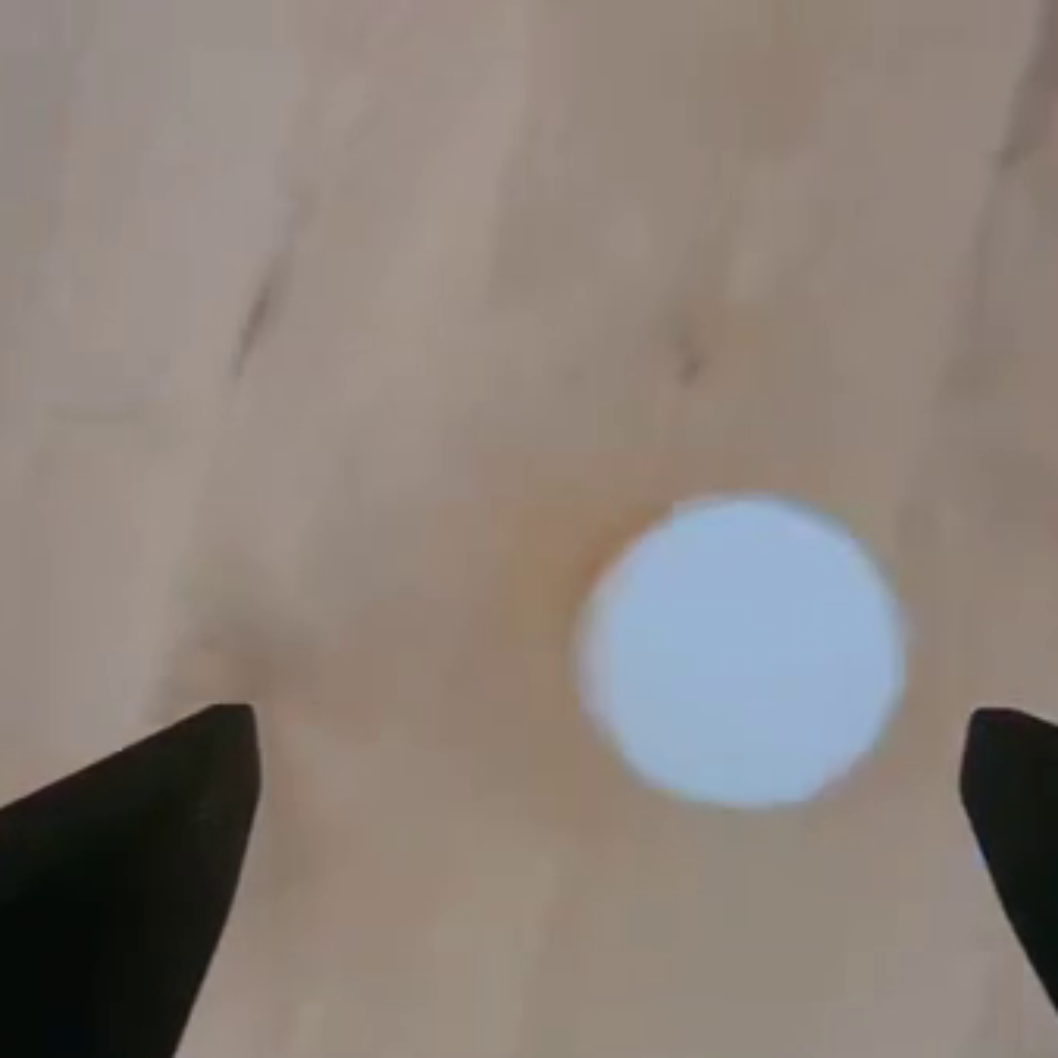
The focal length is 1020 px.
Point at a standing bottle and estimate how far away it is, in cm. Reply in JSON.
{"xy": [746, 646], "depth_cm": 14.8}
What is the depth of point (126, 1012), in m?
0.083
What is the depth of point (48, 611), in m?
0.216
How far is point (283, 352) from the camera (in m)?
0.212
